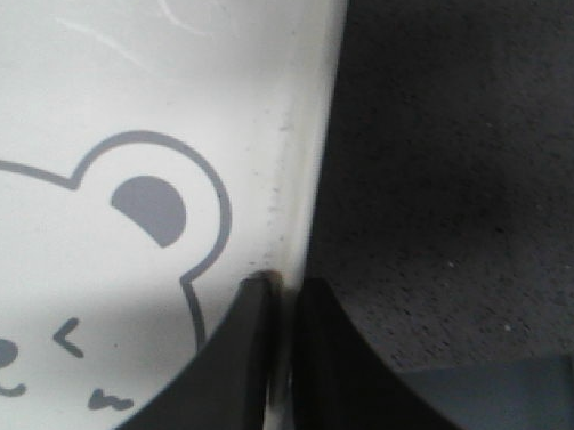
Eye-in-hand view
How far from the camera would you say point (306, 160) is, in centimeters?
12.5 cm.
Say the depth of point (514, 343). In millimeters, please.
295 mm.
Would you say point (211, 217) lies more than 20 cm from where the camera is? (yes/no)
No.
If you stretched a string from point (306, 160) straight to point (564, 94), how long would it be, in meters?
0.237 m.
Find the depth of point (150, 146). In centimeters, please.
12.2 cm.
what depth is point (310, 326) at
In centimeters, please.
9.7 cm.
